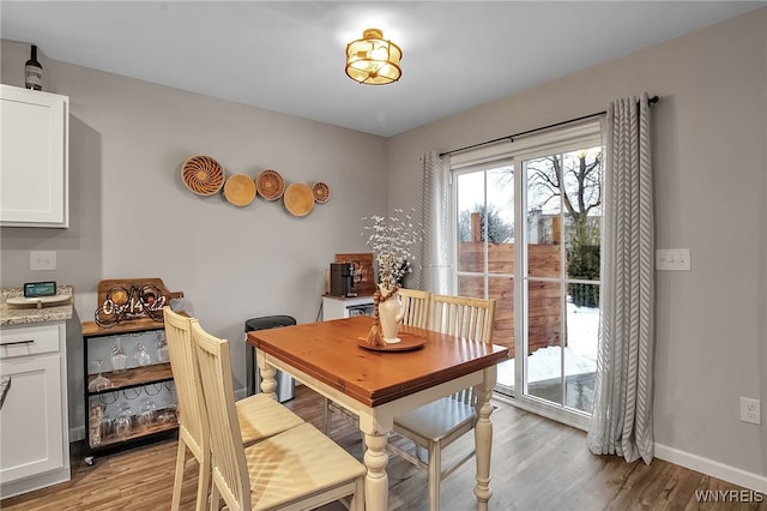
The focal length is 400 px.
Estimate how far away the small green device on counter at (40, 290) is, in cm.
229.1
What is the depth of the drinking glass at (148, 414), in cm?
268.8
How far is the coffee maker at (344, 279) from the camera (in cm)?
356.1
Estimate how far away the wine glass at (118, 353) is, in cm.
261.5
